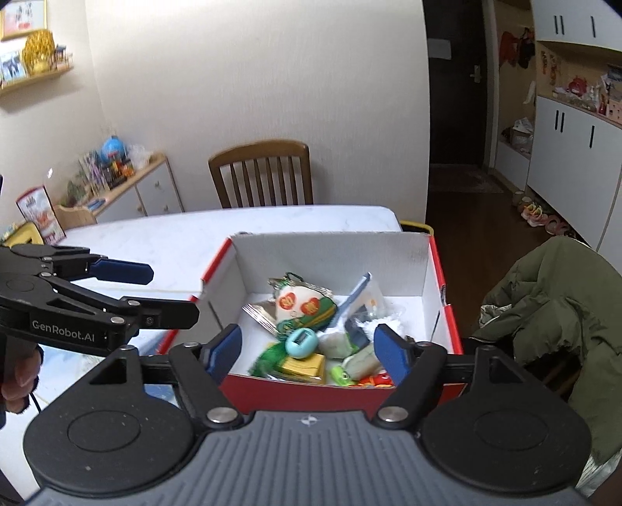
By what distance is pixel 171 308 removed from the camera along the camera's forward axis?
174 millimetres

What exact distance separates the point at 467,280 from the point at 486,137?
6.317ft

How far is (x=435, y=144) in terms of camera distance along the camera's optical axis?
2548 millimetres

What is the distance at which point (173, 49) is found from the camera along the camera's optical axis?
0.965m

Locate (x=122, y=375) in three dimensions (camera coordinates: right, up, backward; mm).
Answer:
(-59, -37, -74)

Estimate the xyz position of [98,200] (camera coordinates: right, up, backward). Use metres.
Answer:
(-0.875, 0.246, -0.964)

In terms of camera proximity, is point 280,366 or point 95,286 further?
point 95,286

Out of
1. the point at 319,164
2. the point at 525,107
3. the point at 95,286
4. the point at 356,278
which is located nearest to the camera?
the point at 356,278

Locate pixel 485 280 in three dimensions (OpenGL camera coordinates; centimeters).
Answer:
(97.7, -11.4, -139.5)

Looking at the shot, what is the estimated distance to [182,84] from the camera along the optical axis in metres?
1.074

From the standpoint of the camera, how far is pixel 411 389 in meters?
0.066

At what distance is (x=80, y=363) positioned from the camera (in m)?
0.358

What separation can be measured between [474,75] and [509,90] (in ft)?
1.221

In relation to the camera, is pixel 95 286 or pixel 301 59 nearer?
pixel 95 286

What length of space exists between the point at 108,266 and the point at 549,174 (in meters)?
2.448

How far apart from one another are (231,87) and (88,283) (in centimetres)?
99.5

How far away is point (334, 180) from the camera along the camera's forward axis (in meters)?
1.331

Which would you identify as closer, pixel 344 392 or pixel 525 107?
pixel 344 392

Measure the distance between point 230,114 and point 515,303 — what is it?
4.226ft

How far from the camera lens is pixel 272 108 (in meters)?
1.142

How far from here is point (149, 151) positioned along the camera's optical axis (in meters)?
1.259

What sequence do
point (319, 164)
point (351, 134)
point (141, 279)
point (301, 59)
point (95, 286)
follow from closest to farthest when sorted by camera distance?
1. point (141, 279)
2. point (95, 286)
3. point (301, 59)
4. point (351, 134)
5. point (319, 164)

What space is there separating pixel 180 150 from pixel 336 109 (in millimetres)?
781
